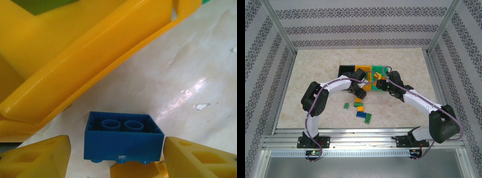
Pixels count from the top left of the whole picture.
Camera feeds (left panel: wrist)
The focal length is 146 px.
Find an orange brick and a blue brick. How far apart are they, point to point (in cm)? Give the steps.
Orange brick: pixel (135, 171), depth ≈ 10.4 cm
Blue brick: pixel (124, 139), depth ≈ 8.5 cm
Gap across the image ≈ 3.2 cm
Depth gap = 10.4 − 8.5 = 1.9 cm
Total distance = √(gap across the image² + depth gap²) = √(3.2² + 1.9²) = 3.7 cm
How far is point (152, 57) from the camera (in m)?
0.11
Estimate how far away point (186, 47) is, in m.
0.11
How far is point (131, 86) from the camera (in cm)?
11.2
